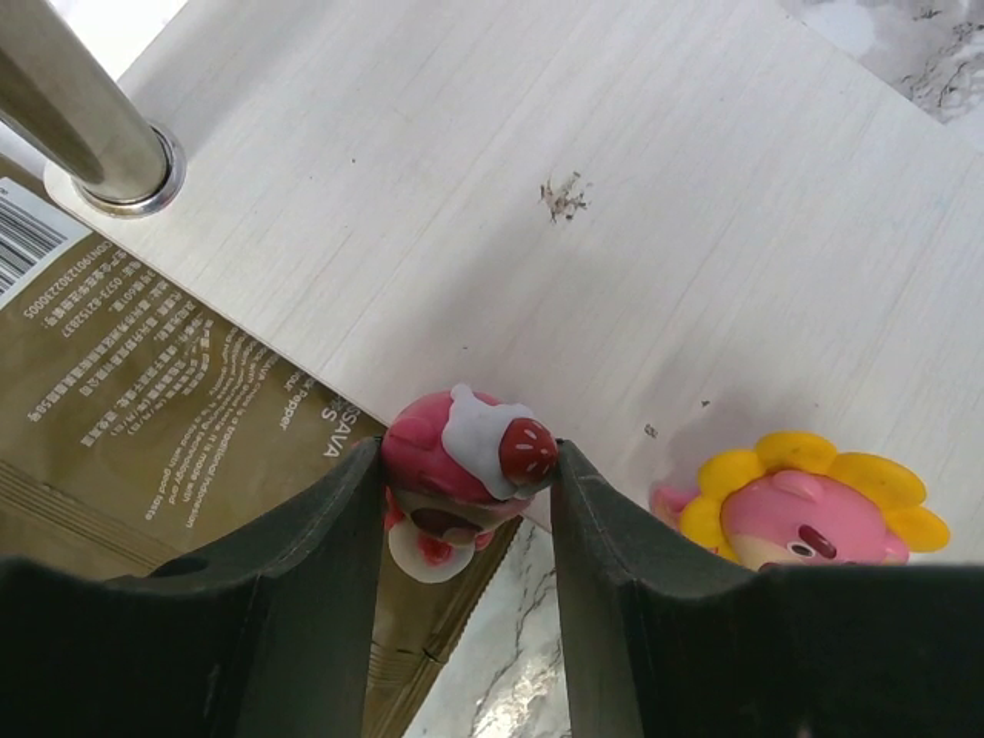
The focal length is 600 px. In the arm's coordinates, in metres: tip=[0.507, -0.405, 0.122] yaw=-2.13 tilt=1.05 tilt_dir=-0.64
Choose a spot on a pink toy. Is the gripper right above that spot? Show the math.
Pink toy: pixel (469, 457)
Going straight down, the gripper lands at: (470, 452)
Error right in the picture ≈ -0.001 m
Error up in the picture ≈ -0.002 m
Picture right, in the arm's axes = (cos(yaw), sin(yaw)) = (cos(-2.13), sin(-2.13)) = (-0.531, -0.848)
Picture up, in the arm's axes = (-sin(yaw), cos(yaw)) = (0.848, -0.531)
Move = error right · picture right + error up · picture up = -0.001 · (-0.531, -0.848) + (-0.002) · (0.848, -0.531) = (-0.001, 0.002) m
New position = tip + move = (0.507, -0.405) + (-0.001, 0.002) = (0.506, -0.403) m
Length of the move = √((-0.001)² + 0.002²) = 0.002 m
Lined up (within 0.02 m)? 0.002 < 0.02, so yes
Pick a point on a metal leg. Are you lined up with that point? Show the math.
Metal leg: pixel (63, 103)
Going straight down, the gripper lands at: (470, 452)
Error right in the picture ≈ -0.092 m
Error up in the picture ≈ 0.075 m
Picture right, in the arm's axes = (cos(yaw), sin(yaw)) = (cos(-2.13), sin(-2.13)) = (-0.531, -0.848)
Picture up, in the arm's axes = (-sin(yaw), cos(yaw)) = (0.848, -0.531)
Move = error right · picture right + error up · picture up = -0.092 · (-0.531, -0.848) + 0.075 · (0.848, -0.531) = (0.112, 0.038) m
New position = tip + move = (0.507, -0.405) + (0.112, 0.038) = (0.619, -0.367) m
Length of the move = √(0.112² + 0.038²) = 0.118 m
Lined up (within 0.02 m)? 0.118 ≥ 0.02, so no
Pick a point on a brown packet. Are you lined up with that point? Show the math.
Brown packet: pixel (156, 429)
Going straight down, the gripper lands at: (470, 452)
Error right in the picture ≈ -0.101 m
Error up in the picture ≈ 0.010 m
Picture right, in the arm's axes = (cos(yaw), sin(yaw)) = (cos(-2.13), sin(-2.13)) = (-0.531, -0.848)
Picture up, in the arm's axes = (-sin(yaw), cos(yaw)) = (0.848, -0.531)
Move = error right · picture right + error up · picture up = -0.101 · (-0.531, -0.848) + 0.010 · (0.848, -0.531) = (0.062, 0.080) m
New position = tip + move = (0.507, -0.405) + (0.062, 0.080) = (0.569, -0.325) m
Length of the move = √(0.062² + 0.080²) = 0.101 m
Lined up (within 0.02 m)? 0.101 ≥ 0.02, so no
